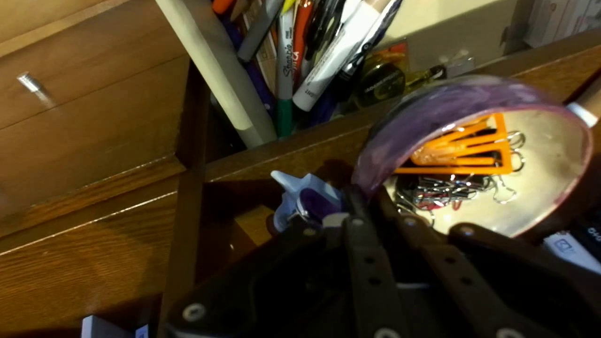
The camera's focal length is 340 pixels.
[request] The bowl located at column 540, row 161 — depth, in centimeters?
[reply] 17.1 cm.
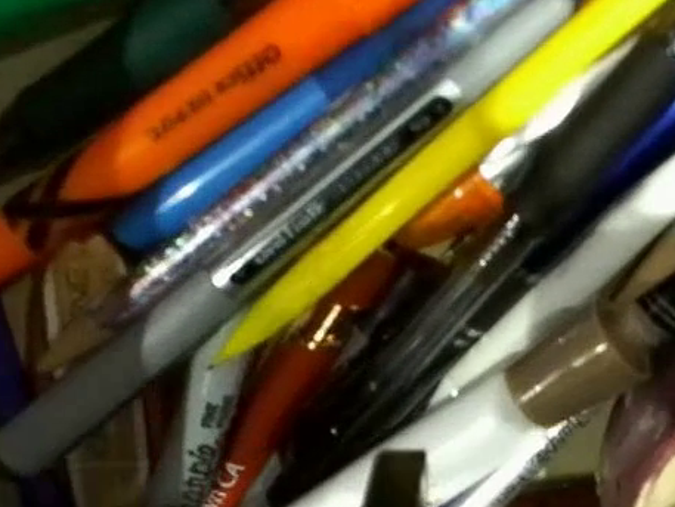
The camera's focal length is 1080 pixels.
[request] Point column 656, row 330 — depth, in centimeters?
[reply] 20.6 cm.
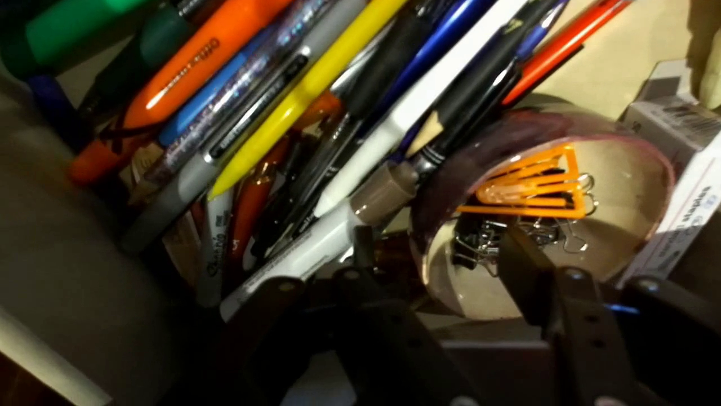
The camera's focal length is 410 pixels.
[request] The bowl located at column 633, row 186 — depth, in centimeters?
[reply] 17.7 cm.
